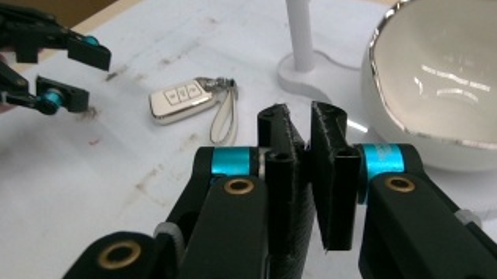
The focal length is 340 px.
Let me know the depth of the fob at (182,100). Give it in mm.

~352 mm

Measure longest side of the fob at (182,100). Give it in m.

~0.059 m

